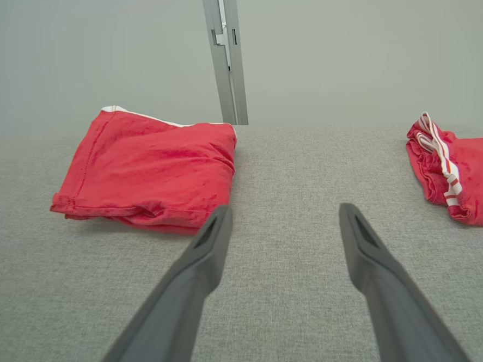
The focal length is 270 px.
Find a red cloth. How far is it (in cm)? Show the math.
Position in the image: (148, 179)
Edge pixels: (72, 159), (231, 184)
Size in pixels = √((231 − 72)² + (184 − 159)²) = 161 px
Physical size ≈ 16.7 cm
Distance = focal length × physical size / size in pixels = 270 × 16.7 / 161 = 28.0 cm
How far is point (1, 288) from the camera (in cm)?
21.8
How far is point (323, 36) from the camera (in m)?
0.665
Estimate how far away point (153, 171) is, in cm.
26.8
